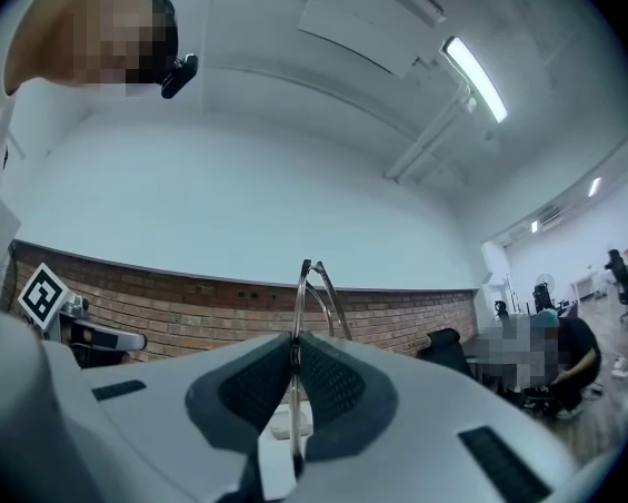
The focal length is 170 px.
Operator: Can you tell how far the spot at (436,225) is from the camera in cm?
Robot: 202 cm
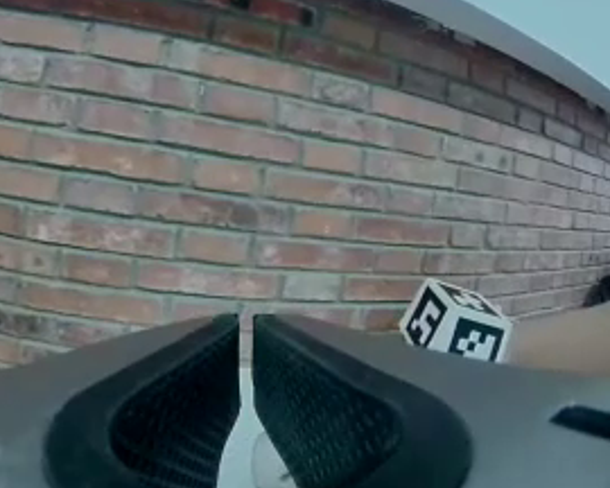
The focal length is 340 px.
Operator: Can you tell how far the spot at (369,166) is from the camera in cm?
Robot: 61 cm
